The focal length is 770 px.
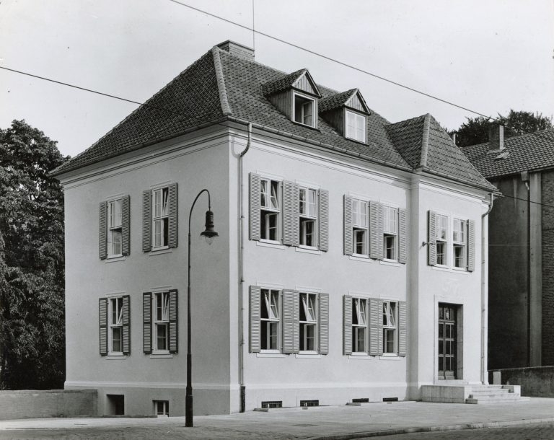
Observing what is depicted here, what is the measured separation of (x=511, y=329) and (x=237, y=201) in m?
19.6

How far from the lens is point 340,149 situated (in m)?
24.9

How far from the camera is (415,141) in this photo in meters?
29.3

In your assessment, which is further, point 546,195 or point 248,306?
point 546,195

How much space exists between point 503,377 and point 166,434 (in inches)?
818

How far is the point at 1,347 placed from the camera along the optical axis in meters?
34.1

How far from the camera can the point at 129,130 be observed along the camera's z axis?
26.7 metres

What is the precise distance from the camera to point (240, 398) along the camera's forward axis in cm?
2123

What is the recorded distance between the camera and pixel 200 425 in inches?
677

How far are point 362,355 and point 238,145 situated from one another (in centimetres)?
832

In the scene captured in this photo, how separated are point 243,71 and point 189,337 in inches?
456

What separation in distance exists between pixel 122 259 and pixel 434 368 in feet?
38.6

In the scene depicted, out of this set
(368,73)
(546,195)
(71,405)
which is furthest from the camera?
(546,195)

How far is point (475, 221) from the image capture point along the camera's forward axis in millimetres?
30406

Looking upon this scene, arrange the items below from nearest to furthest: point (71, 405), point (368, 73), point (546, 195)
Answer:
point (368, 73), point (71, 405), point (546, 195)

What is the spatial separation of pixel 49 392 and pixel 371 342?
10.4 meters

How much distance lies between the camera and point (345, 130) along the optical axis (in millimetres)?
26641

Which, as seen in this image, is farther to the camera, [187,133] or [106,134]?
[106,134]

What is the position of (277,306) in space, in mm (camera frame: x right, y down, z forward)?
(11, 2557, 22859)

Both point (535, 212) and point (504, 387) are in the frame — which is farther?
point (535, 212)

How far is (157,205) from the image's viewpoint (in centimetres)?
2409

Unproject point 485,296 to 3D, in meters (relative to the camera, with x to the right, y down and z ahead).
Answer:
(8.21, 3.00, 30.41)

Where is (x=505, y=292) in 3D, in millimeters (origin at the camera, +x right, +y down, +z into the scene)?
(10889, 3458, 36750)
